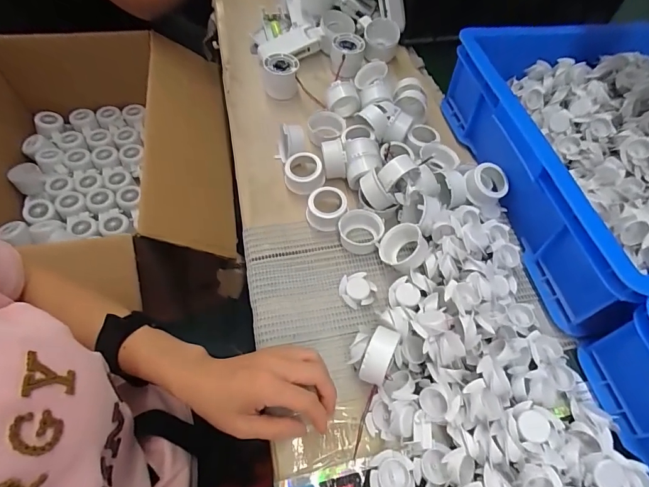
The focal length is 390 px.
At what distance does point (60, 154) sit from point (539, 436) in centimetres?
103.3

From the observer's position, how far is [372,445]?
35.6 cm

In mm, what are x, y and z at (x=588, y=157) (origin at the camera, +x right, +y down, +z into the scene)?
(353, -114, 506)

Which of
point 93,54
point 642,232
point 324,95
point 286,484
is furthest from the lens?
point 93,54

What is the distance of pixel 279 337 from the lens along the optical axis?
1.339 feet

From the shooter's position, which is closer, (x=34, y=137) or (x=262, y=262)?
(x=262, y=262)

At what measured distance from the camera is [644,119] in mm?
502

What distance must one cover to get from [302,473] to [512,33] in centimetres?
60.6

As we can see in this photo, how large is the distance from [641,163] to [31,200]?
3.566 ft

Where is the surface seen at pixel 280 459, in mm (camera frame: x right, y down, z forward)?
(-39, 196, 350)

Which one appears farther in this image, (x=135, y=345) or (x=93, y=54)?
(x=93, y=54)

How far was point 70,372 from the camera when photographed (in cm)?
22.4

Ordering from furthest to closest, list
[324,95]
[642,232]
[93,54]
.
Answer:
[93,54], [324,95], [642,232]

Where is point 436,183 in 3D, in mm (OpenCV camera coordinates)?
(143, -76, 485)

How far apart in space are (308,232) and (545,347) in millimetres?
291

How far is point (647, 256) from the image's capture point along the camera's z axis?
1.203 ft

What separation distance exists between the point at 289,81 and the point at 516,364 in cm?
49.5

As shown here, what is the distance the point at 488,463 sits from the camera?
324 millimetres

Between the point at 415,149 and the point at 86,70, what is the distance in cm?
80.8

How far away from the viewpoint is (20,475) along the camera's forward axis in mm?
188

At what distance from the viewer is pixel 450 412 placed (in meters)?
0.341

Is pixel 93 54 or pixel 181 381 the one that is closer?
pixel 181 381

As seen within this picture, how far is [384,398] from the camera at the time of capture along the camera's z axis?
0.366 metres
